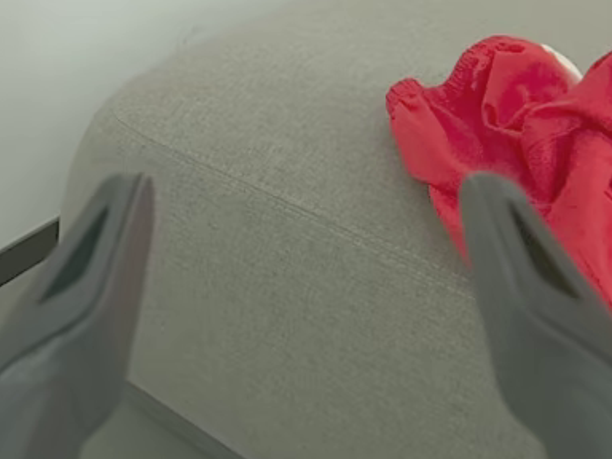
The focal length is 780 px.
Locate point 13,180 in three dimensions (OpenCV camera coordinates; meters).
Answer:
(-0.339, -0.057, 0.902)

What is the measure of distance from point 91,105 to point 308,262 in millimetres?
530

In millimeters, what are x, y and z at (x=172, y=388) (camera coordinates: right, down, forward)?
(-107, 128, 646)

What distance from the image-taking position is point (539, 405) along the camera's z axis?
0.285 feet

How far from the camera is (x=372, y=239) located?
20.06 inches

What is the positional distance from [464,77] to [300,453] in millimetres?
301

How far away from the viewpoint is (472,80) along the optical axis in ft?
1.781

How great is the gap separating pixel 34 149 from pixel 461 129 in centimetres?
57.1

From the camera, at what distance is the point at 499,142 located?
502 millimetres

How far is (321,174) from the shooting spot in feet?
1.769

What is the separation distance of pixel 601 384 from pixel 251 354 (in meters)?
0.503

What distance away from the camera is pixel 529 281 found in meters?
0.091

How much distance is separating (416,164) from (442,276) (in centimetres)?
7.3

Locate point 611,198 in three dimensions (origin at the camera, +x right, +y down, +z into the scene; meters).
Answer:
(0.186, -0.019, 0.465)

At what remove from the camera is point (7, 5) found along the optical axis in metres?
0.784

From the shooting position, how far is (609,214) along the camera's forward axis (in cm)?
45.4

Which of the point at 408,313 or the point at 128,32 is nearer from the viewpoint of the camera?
the point at 408,313

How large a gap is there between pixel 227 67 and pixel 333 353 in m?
0.258

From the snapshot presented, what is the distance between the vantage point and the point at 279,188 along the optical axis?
541 mm
